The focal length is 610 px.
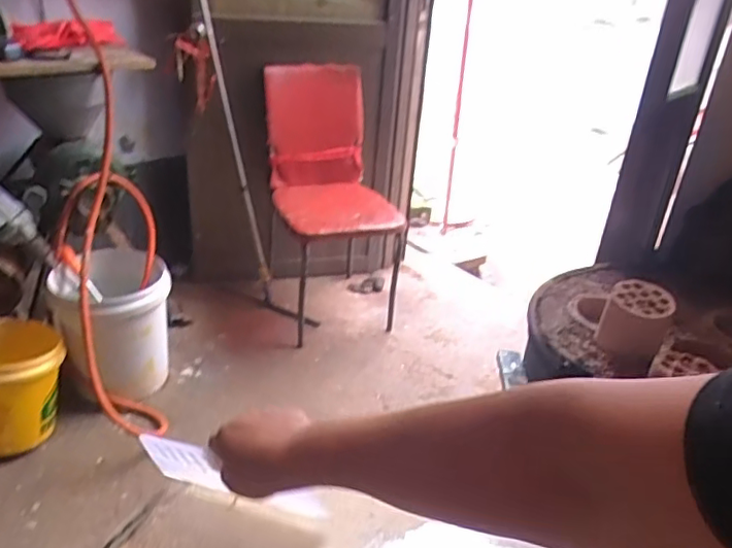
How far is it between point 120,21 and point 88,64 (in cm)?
37.3

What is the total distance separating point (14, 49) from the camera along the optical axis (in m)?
1.55

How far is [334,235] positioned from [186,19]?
88.1 centimetres

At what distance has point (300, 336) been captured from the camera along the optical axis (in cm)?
218.5

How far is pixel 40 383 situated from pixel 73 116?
0.73 meters

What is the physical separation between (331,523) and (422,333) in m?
1.72

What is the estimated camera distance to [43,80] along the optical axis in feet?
5.05

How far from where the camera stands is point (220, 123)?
2.22 m

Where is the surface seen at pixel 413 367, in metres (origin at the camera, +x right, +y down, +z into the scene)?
(0.167, 0.325, 2.111)

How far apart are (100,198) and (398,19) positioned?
4.839 ft

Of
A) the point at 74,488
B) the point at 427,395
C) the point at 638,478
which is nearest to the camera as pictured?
the point at 638,478

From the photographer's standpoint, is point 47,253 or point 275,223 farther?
point 275,223

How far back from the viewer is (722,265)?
1.18 meters

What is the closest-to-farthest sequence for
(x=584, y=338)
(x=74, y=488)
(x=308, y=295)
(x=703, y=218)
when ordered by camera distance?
(x=584, y=338) < (x=703, y=218) < (x=74, y=488) < (x=308, y=295)

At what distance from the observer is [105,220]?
185.2 centimetres

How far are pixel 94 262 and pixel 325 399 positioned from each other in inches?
32.76

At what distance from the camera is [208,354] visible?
6.977 feet

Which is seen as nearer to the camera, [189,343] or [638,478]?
[638,478]

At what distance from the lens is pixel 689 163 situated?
5.167 ft

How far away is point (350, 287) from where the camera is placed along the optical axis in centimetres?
257.3

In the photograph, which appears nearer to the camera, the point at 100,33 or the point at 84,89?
the point at 84,89

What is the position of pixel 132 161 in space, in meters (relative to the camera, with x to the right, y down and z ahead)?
(-0.855, -0.414, 2.217)

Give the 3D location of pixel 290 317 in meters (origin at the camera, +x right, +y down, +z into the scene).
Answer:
(-0.283, 0.164, 2.264)
